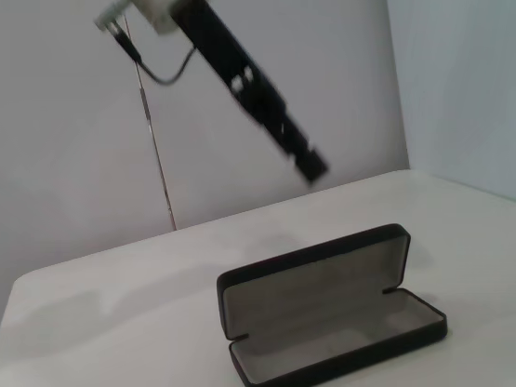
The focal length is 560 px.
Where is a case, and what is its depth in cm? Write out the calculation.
Position in the image: (331, 316)
Endpoints: (228, 340), (403, 289)
Span in the image = √((403 − 228)² + (340 − 289)²) = 182 px
Actual span ≈ 17.4 cm
Depth = focal length × actual span / span in the image = 560 × 17.4 / 182 = 53.5 cm
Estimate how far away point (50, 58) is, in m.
0.78
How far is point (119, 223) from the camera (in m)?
0.85
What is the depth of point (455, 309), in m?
0.50
